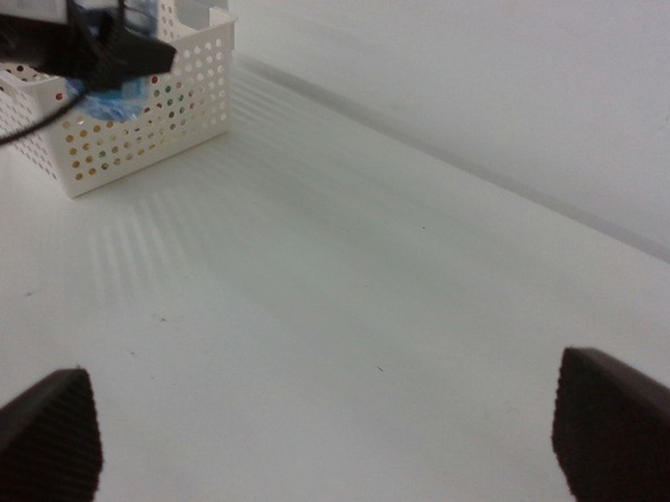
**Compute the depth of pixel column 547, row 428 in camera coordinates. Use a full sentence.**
The distance between the camera and pixel column 547, row 428 comes out to 48.5 centimeters.

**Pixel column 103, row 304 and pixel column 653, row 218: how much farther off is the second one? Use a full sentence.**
Subtracting the depth of pixel column 103, row 304 from that of pixel column 653, row 218 gives 12.9 centimeters.

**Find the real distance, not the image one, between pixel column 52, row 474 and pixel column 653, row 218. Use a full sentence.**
In the real scene, pixel column 52, row 474 and pixel column 653, row 218 are separated by 70.3 centimeters, point to point.

